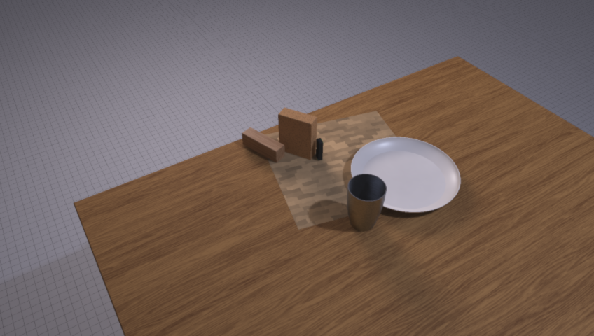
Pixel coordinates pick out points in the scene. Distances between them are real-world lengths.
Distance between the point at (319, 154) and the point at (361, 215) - 22.9 centimetres
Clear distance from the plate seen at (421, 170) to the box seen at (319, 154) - 6.9 centimetres
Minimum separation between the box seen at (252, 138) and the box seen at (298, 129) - 0.9 centimetres
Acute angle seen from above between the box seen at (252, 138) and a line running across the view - 38 degrees
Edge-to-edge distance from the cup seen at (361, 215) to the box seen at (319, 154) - 16.3 centimetres
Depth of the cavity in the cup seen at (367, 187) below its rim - 9.5 centimetres
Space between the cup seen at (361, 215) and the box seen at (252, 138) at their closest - 21.5 centimetres
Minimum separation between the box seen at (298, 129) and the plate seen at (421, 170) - 9.2 centimetres
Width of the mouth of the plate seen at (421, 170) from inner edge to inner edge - 23.0 centimetres
